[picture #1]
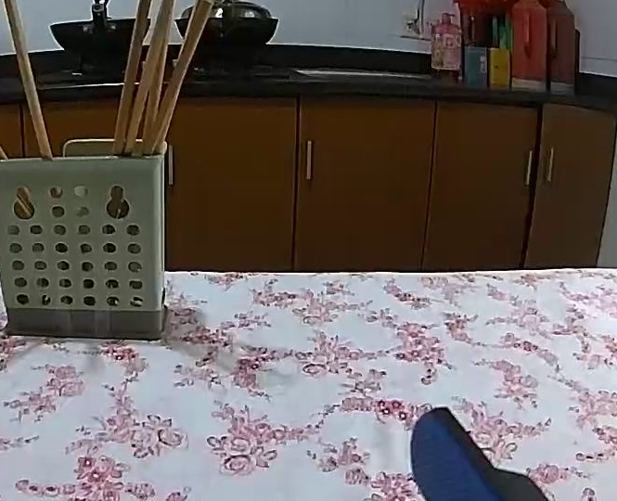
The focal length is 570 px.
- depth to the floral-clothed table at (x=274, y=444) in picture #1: 31.6 cm.
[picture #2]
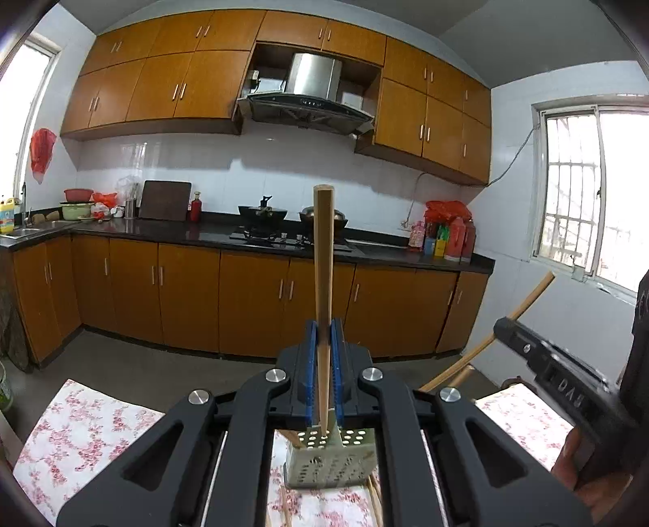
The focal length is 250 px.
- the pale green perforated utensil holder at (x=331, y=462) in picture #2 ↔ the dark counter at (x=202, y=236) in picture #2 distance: 134.3 cm.
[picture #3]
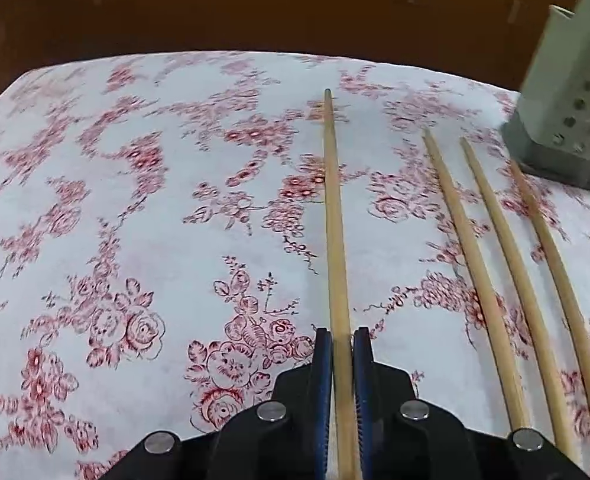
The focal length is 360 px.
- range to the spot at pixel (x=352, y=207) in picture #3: 17.2 cm.
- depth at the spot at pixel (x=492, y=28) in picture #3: 102.0 cm.
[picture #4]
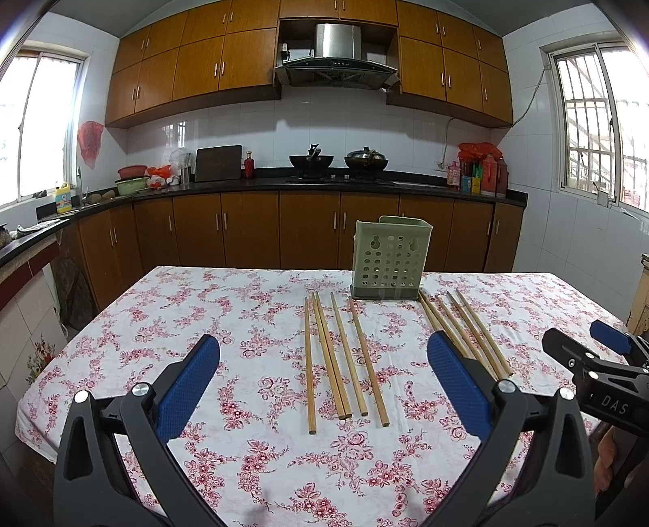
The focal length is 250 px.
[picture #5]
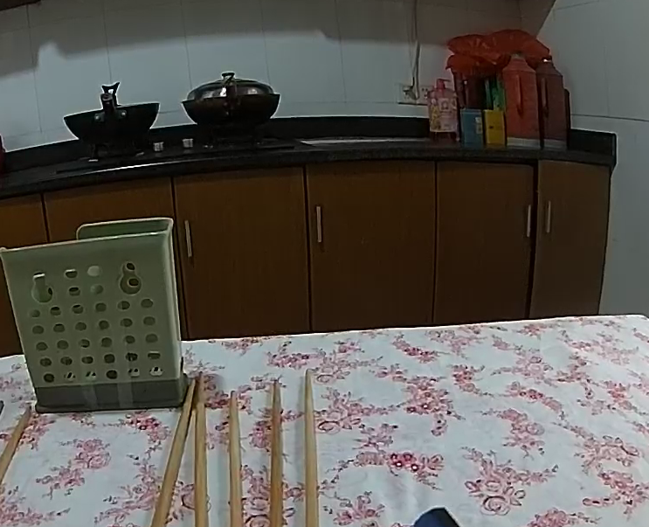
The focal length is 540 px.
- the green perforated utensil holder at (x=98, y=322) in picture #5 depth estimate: 37.7 cm.
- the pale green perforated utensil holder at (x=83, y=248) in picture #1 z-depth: 39.0 cm.
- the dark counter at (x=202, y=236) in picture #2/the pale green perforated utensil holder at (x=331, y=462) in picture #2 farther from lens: The dark counter.
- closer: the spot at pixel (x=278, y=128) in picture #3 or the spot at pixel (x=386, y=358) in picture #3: The spot at pixel (x=386, y=358) in picture #3.
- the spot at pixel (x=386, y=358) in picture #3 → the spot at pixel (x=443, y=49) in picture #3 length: 135.2 cm.
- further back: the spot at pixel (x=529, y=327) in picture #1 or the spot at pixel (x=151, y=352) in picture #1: The spot at pixel (x=529, y=327) in picture #1.
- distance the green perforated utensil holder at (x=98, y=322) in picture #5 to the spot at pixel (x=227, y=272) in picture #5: 118.2 cm.
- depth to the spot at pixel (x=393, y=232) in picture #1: 170.7 cm.
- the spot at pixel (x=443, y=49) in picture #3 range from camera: 113.4 cm.
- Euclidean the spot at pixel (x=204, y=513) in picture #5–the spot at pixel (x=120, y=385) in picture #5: 15.6 cm.
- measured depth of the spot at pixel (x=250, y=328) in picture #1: 45.2 cm.
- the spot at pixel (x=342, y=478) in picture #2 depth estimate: 26.1 cm.
